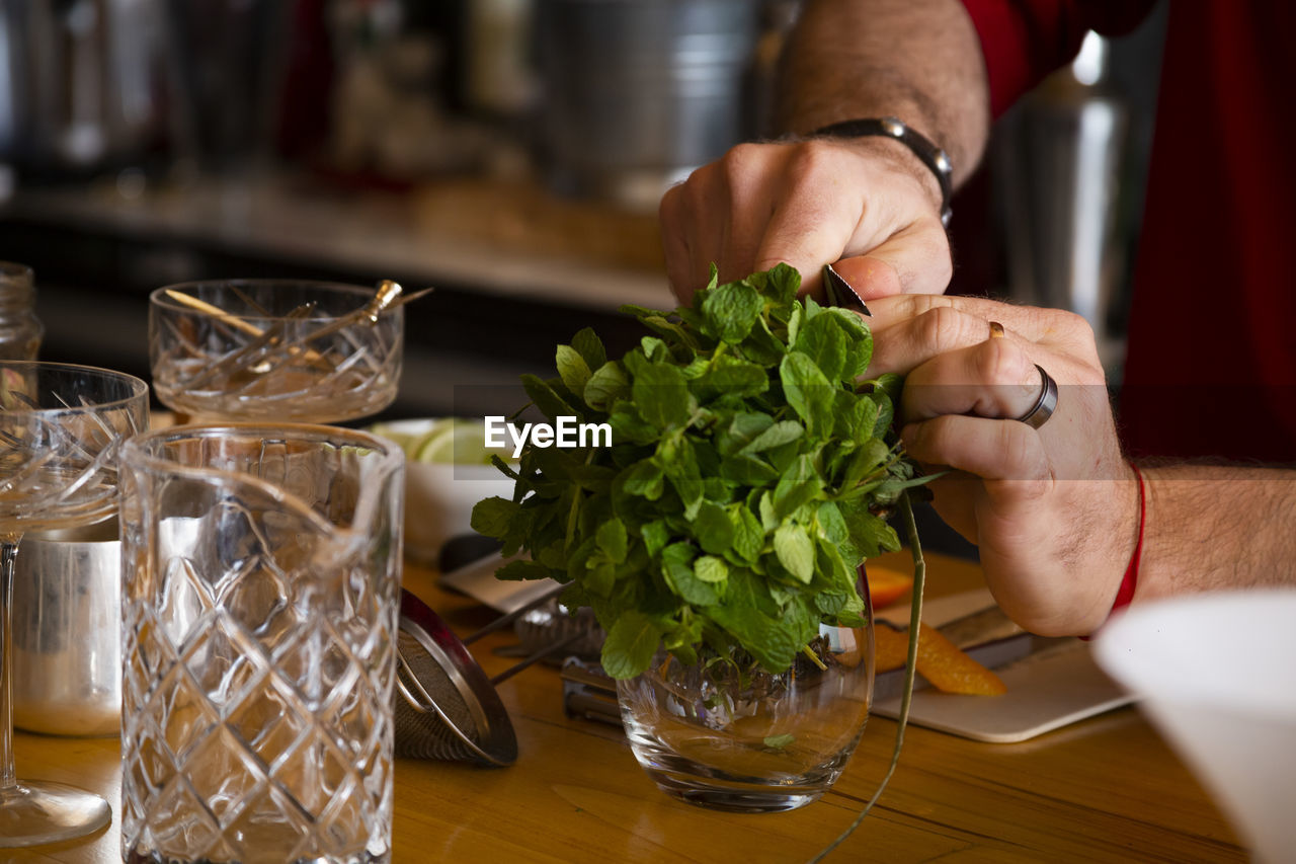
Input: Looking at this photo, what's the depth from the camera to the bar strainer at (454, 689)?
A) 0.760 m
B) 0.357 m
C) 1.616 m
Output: A)
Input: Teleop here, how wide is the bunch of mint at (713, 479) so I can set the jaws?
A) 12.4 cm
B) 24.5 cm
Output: A)
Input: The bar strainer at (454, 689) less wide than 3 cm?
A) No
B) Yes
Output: A)
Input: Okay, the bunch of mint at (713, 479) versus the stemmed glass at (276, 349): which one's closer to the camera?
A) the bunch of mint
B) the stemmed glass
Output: A)
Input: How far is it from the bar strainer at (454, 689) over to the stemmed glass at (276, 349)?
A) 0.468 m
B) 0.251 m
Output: B)
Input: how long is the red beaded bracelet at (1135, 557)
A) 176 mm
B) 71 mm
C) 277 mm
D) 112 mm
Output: B)
